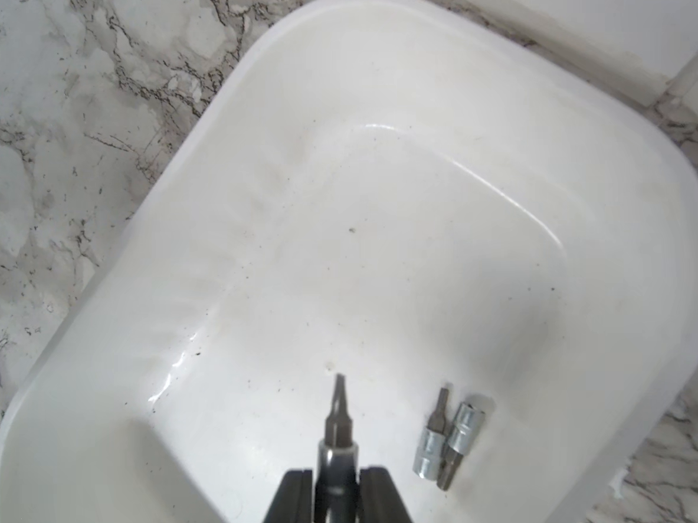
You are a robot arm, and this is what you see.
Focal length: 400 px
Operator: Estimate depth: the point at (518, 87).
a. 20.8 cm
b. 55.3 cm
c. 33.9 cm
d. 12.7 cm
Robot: d.
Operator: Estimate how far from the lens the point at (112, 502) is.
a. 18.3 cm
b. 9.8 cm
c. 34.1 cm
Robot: a.
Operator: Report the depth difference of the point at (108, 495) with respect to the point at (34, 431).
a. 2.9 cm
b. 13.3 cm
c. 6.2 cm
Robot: a.
